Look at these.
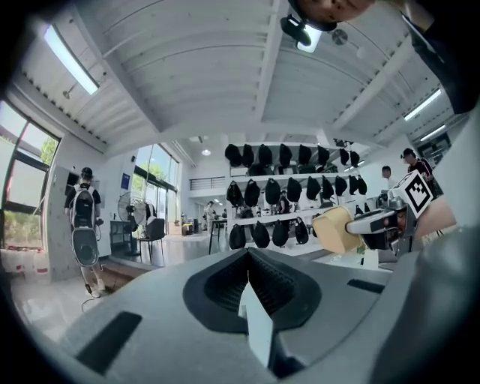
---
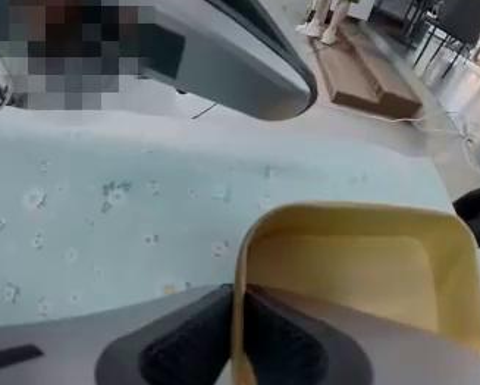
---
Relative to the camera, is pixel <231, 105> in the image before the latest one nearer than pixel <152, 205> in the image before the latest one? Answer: Yes.
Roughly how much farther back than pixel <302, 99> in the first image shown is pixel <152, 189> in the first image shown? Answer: 228 cm.
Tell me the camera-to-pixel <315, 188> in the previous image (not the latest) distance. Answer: 107 cm.
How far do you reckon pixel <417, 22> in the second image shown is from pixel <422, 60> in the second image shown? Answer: 112 cm.
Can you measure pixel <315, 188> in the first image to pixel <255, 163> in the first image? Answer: 72 cm.
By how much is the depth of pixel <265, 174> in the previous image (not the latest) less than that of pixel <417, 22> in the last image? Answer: 57 cm.
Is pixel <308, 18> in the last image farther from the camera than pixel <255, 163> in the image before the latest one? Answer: Yes.
